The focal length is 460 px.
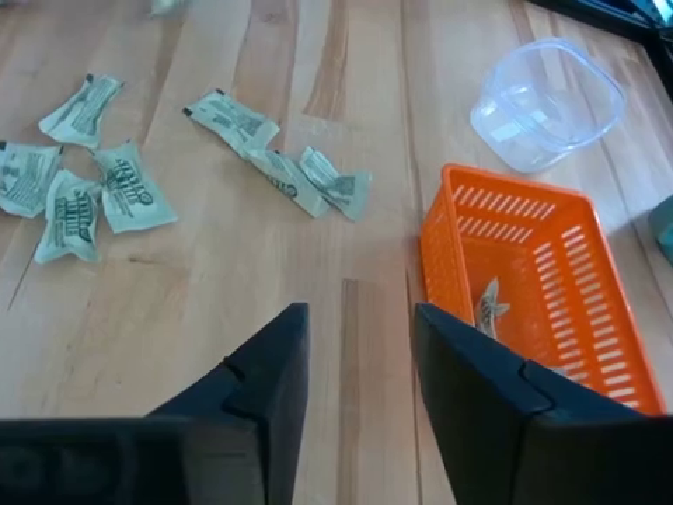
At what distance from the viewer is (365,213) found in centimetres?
30.6

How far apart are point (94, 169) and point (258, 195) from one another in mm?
94

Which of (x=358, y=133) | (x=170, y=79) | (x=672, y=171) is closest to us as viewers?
(x=170, y=79)

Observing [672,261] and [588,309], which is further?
[672,261]

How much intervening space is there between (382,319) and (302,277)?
0.053 meters

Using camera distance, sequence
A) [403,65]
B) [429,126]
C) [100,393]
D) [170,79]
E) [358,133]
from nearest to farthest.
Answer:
[100,393] → [170,79] → [358,133] → [429,126] → [403,65]

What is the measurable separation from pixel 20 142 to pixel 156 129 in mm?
74

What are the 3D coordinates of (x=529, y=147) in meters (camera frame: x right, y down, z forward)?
(0.156, -0.085, 0.372)

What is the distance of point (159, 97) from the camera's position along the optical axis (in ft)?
0.971

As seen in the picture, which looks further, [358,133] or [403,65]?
[403,65]

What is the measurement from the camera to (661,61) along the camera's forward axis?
56.4 cm

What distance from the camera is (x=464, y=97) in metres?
0.407

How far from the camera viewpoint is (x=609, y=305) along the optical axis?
27.1 centimetres

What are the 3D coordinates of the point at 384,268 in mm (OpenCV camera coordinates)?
(30, 10, 290)

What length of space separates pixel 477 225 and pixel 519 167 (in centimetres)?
10.2

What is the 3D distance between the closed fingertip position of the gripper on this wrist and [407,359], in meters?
0.164

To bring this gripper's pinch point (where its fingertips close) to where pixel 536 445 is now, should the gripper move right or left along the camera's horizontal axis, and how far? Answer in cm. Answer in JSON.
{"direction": "right", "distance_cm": 1.7}

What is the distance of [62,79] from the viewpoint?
0.278 metres

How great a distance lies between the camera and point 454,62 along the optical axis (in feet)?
1.409

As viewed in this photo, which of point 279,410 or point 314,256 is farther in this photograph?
point 314,256

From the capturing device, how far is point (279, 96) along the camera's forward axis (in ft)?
1.094

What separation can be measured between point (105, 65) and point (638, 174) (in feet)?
1.532

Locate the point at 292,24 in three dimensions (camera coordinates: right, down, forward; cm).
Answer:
(-3.7, -19.0, 37.8)

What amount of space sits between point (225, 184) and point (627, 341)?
24.9cm

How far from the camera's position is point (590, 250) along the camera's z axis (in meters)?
0.290

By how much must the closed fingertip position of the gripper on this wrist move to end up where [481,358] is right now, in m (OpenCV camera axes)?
(0.016, 0.000, -0.032)

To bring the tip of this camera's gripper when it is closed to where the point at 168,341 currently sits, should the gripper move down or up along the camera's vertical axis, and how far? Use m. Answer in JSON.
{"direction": "down", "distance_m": 0.026}
